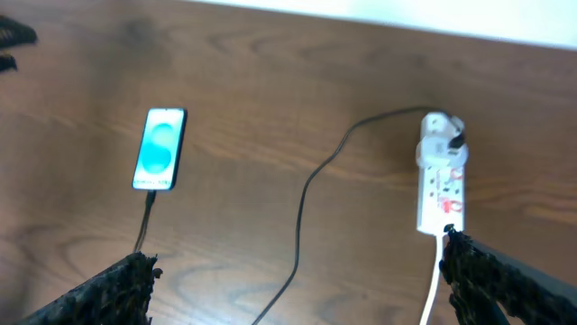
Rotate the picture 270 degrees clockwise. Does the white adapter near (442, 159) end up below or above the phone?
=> above
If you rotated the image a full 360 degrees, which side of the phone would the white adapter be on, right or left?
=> right
